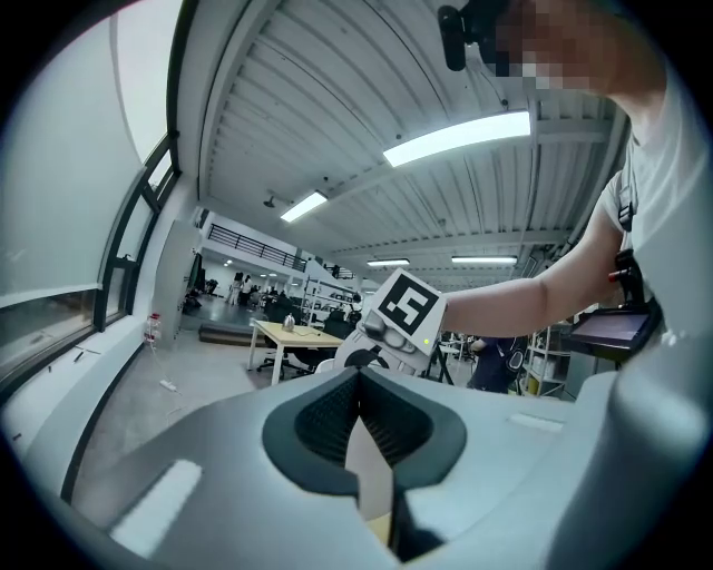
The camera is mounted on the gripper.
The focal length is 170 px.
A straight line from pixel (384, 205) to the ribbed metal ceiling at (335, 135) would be 1.32 m long.
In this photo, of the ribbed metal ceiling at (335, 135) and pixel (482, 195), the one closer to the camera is the ribbed metal ceiling at (335, 135).
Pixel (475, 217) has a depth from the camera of 2.19 m.
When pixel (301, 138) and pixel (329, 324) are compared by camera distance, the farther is pixel (329, 324).
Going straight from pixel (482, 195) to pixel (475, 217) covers 0.53 m.
